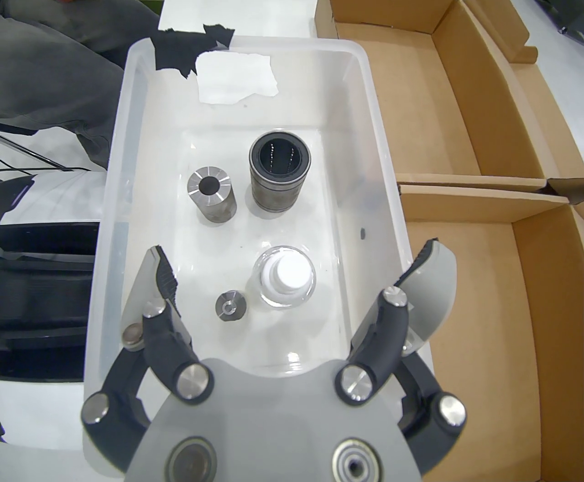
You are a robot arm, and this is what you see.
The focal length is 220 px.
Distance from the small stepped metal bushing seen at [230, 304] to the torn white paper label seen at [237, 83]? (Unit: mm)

204 mm.

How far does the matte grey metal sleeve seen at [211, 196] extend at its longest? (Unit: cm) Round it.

6 cm.

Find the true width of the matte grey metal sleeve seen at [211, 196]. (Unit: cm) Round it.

4 cm.

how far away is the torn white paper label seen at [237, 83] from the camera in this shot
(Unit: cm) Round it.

21 cm.

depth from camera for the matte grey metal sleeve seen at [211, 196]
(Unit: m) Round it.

0.19 m.

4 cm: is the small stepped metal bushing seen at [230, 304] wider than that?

No.

